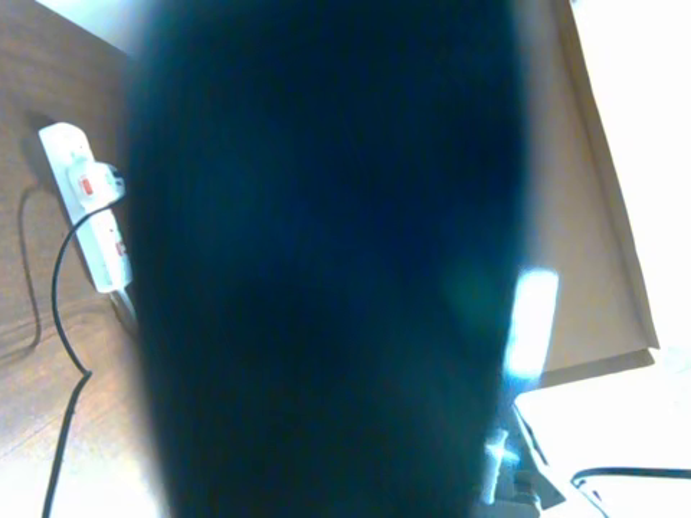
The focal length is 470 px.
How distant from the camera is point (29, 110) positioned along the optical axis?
532 mm

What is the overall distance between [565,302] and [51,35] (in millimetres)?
952

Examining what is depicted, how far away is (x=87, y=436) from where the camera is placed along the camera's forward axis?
1.513ft

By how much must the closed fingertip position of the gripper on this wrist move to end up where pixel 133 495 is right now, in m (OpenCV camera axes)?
(-0.228, 0.224, 0.405)

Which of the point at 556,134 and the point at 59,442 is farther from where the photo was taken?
the point at 556,134

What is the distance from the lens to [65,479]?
419 millimetres

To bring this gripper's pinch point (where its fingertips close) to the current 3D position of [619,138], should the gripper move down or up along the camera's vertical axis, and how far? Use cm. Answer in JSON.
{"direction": "up", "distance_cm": 24.8}

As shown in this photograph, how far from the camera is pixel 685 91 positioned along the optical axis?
1929 millimetres

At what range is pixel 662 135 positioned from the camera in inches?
76.46

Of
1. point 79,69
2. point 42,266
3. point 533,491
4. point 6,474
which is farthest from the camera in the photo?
point 79,69

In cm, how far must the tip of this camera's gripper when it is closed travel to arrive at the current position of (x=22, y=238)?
49.0

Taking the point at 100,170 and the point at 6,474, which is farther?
the point at 100,170

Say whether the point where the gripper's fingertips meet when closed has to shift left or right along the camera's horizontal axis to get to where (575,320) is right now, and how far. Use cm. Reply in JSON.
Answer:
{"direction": "right", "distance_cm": 44.3}

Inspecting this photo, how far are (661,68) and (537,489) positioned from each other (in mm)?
2209

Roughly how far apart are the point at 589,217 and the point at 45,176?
34.69 inches

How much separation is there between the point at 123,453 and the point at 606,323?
0.848 metres

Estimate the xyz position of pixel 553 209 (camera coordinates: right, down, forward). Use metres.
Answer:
(0.392, -0.093, 0.888)

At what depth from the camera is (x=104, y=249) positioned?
551mm

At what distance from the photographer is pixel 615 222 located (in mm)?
877

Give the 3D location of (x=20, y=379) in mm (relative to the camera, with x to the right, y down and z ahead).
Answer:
(-289, 107, 406)

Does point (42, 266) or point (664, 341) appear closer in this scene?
point (42, 266)

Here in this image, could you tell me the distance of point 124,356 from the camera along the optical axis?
0.563 meters

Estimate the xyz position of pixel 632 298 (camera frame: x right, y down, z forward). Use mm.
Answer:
(545, 75, 892)

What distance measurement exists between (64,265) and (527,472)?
494 mm

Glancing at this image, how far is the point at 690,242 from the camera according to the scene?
6.578 feet

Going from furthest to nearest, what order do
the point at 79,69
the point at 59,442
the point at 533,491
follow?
the point at 79,69 > the point at 59,442 > the point at 533,491

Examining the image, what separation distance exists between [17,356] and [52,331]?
2.11 inches
